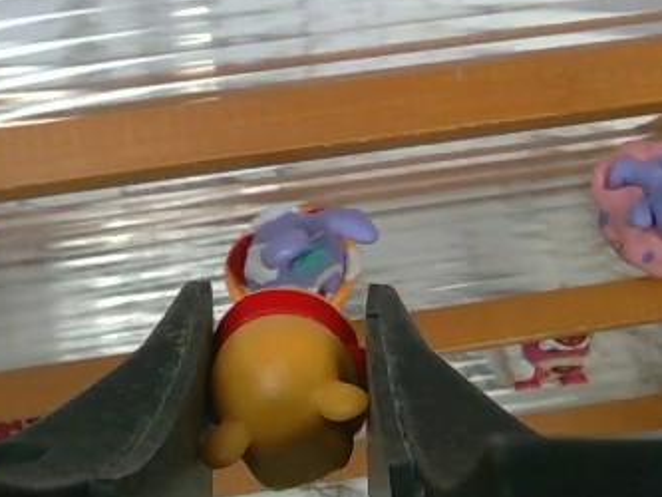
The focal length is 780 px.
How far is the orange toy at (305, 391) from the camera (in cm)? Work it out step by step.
Physical size ≈ 2.0 cm
Endpoints: (210, 381), (366, 398)
Size in pixels = √((366 - 210)² + (398 - 381)²) = 157 px
Distance from the camera = focal length × physical size / size in pixels = 780 × 2.0 / 157 = 9.9 cm
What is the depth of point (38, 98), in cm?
23.5
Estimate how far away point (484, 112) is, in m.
0.229
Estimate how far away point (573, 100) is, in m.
0.230
